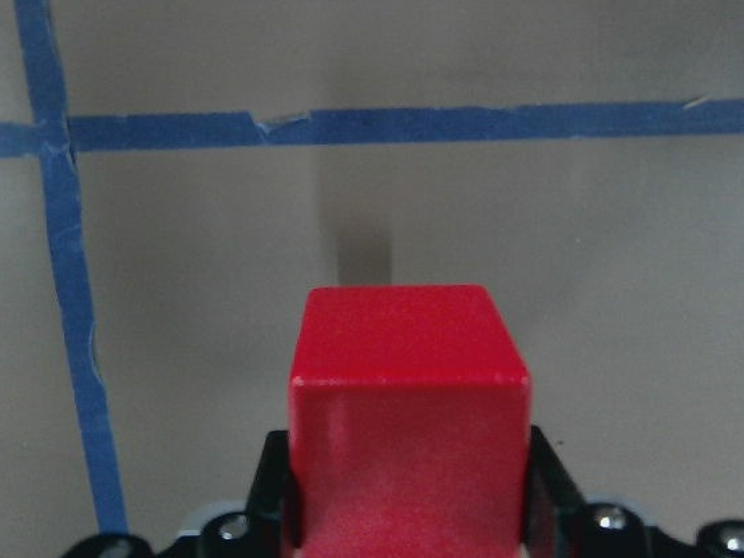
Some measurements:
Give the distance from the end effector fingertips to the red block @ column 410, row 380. 46 millimetres
